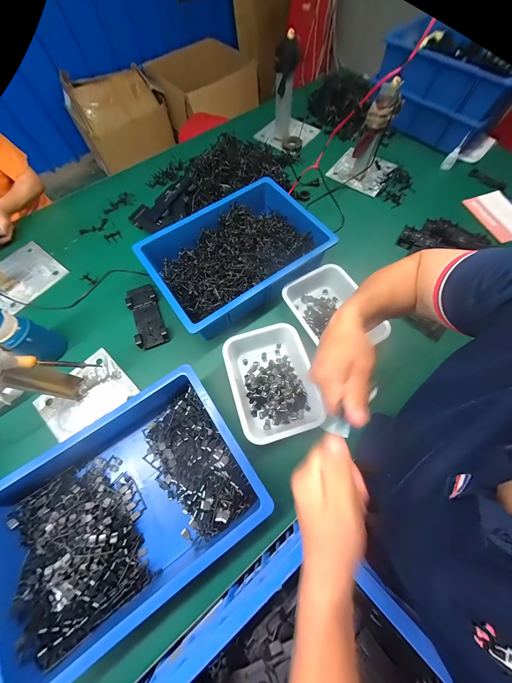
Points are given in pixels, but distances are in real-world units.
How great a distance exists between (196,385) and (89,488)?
0.314 metres

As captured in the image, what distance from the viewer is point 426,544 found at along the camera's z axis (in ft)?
0.744

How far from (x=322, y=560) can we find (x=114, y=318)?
68.7cm

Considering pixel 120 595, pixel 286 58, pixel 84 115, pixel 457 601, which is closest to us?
pixel 457 601

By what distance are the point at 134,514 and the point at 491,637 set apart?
1.776 ft

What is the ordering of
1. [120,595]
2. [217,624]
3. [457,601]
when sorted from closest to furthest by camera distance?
[457,601]
[217,624]
[120,595]

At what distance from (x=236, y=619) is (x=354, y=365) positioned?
43.9 centimetres

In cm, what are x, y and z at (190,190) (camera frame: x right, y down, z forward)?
(-21.8, -50.0, 76.8)

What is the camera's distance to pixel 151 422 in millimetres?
551

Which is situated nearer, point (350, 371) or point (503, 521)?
point (503, 521)

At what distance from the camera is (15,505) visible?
0.453m

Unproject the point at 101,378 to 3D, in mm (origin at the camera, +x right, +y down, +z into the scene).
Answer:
(-393, 95, 592)

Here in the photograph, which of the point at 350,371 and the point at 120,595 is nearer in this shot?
the point at 350,371

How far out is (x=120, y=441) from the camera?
541mm

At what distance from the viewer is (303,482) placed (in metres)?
0.206

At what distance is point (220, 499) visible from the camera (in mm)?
430

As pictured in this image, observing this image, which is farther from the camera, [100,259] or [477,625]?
[100,259]

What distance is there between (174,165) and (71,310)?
0.662 meters

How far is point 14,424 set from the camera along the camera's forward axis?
1.968 feet

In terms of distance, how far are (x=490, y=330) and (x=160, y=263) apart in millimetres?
711

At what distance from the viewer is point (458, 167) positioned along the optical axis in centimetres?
88.0

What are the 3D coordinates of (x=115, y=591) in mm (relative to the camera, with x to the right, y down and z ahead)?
(-250, 446, 416)

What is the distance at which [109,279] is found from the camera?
70.2cm
